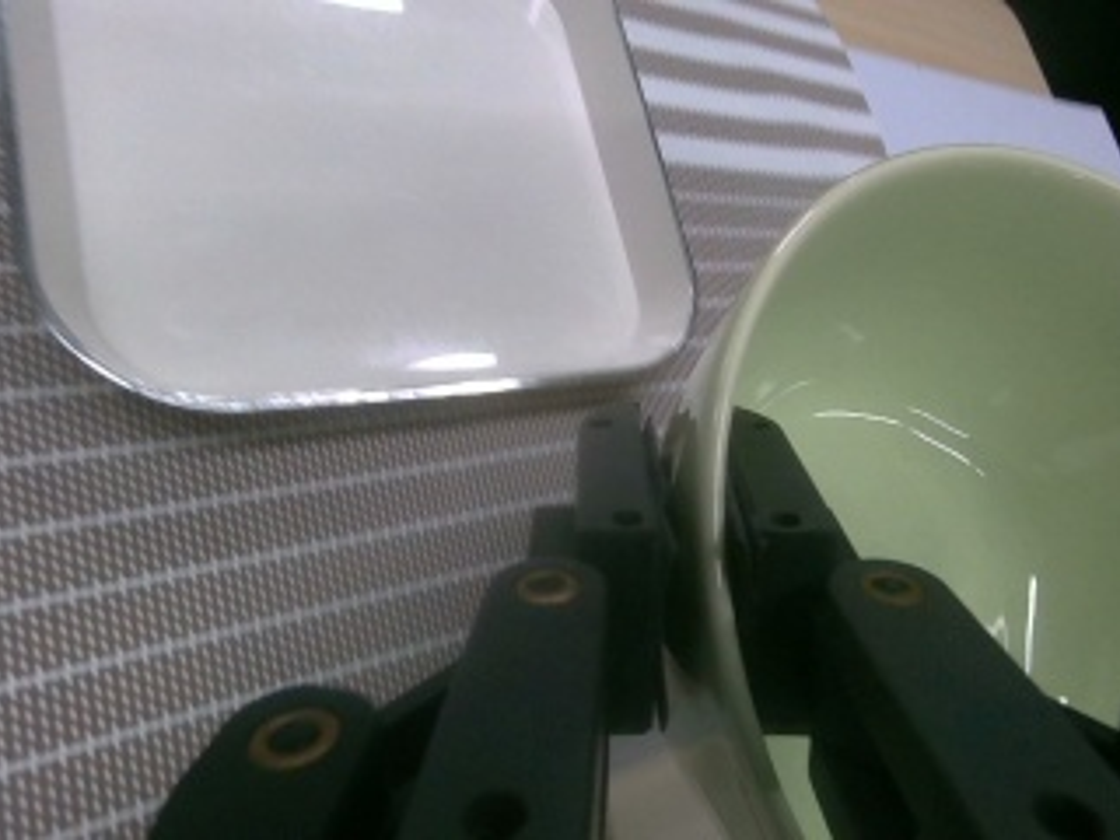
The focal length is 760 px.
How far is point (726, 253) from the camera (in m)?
0.25
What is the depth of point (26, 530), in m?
0.13
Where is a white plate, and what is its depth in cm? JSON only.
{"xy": [348, 215], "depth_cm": 18.1}
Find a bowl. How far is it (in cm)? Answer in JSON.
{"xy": [1048, 393], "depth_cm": 13.7}
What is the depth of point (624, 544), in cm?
7.4
